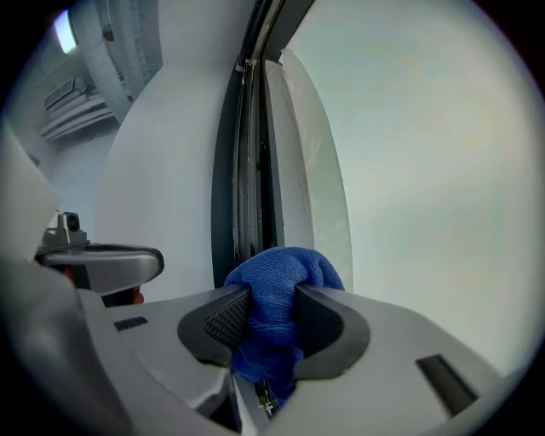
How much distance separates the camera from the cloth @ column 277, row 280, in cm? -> 9.5cm
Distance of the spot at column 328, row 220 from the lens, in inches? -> 5.6in
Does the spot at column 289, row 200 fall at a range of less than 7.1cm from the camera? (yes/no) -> no
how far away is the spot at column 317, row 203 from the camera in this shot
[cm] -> 15.7cm
